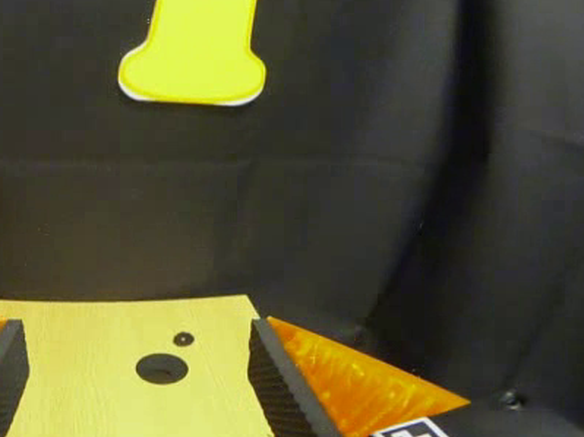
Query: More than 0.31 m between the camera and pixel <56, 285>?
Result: Yes.
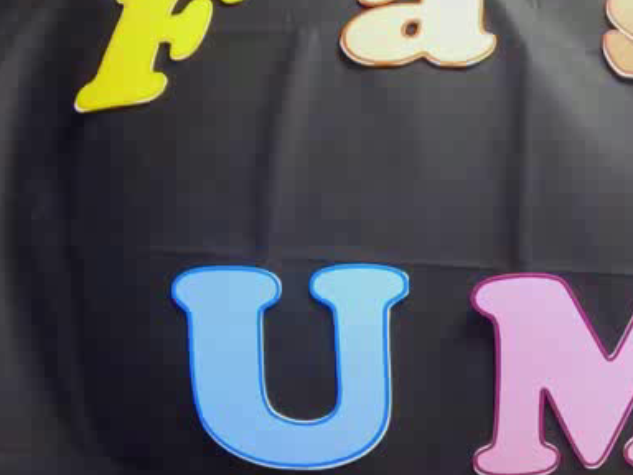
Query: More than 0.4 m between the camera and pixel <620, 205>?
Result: Yes.
